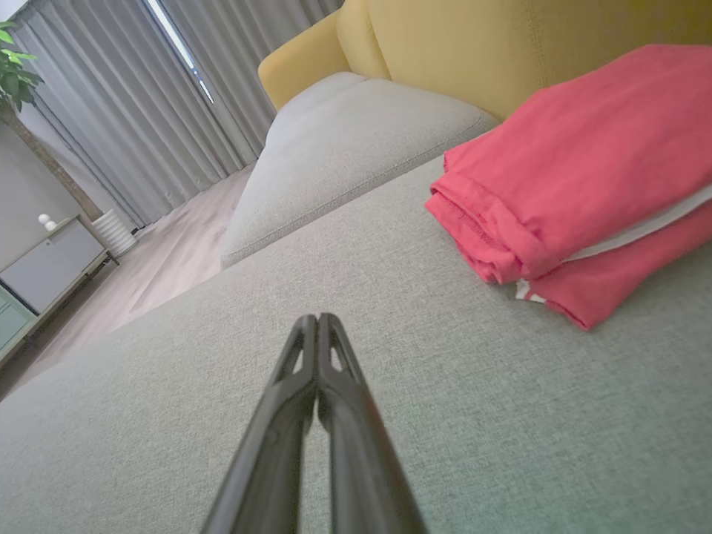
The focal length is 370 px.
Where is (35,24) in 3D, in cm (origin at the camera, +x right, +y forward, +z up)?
(-266.9, 281.5, 204.7)

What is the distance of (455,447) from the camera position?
163mm

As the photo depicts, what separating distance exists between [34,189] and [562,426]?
3730 mm

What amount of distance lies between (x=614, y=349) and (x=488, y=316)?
5.8 cm

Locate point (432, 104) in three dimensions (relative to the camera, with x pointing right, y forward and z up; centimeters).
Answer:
(14.4, 74.4, 30.9)

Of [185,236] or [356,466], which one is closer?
[356,466]

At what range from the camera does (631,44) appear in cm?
52.0

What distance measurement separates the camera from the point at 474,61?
0.671 meters

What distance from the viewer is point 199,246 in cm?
208.2

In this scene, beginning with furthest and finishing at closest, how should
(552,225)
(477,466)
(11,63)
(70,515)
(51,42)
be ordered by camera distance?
(51,42) → (11,63) → (70,515) → (552,225) → (477,466)

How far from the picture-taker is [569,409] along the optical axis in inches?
6.23

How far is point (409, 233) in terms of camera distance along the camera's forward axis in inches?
12.22

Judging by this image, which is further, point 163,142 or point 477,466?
point 163,142

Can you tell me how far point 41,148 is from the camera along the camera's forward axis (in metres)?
2.670

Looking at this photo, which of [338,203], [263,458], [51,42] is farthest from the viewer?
[51,42]

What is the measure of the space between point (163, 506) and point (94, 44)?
4.019m

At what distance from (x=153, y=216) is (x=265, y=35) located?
6.642ft

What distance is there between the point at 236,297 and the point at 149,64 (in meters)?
3.662

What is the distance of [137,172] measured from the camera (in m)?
3.454

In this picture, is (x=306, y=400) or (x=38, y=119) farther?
(x=38, y=119)

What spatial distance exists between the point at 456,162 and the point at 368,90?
968 mm

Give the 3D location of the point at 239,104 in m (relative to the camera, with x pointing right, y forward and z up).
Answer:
(-1.062, 3.331, 1.471)

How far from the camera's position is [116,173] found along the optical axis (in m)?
3.430
